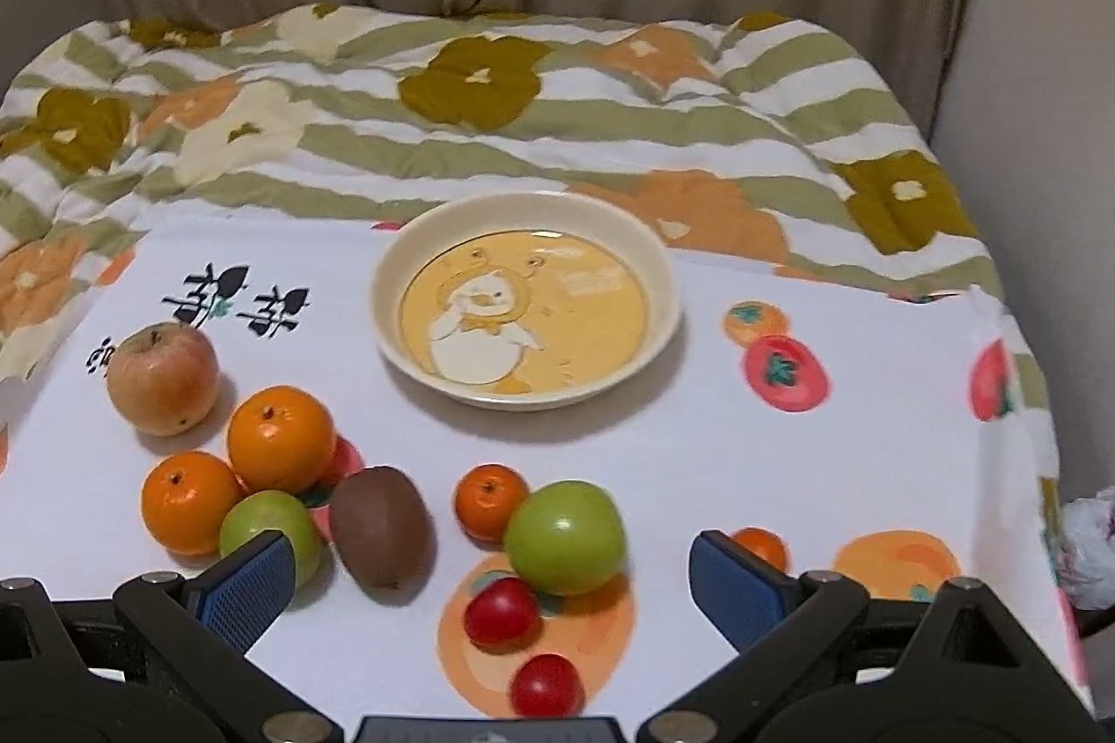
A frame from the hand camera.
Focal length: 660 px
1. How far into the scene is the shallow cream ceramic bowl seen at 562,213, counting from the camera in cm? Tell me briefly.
46.9 cm.
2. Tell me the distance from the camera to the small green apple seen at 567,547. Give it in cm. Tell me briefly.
Approximately 28.4 cm.
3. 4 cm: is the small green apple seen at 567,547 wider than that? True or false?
True.
